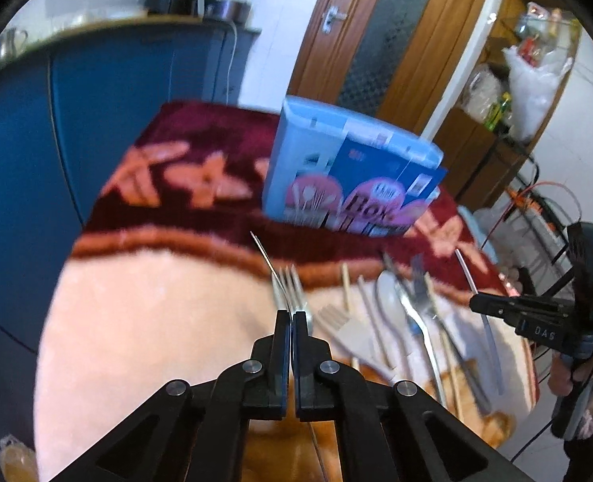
(1) Say the depth of the steel fork at pixel [264, 252].
A. 7.1 cm
B. 12.2 cm
C. 35.3 cm
D. 20.7 cm
Solution: D
(2) distance from camera to the point at [463, 372]?
A. 17.5 cm
B. 12.0 cm
Solution: A
(3) The point at [422, 81] vs the point at [177, 192]: is the first one nearer the camera?
A. Yes
B. No
Solution: B
(4) distance camera the point at [136, 270]
A. 16.1 cm
B. 33.4 cm
Solution: A
(5) Report the point-to-point distance between the point at [99, 145] and the point at [422, 81].
A. 270.2 cm
B. 155.5 cm
Solution: B
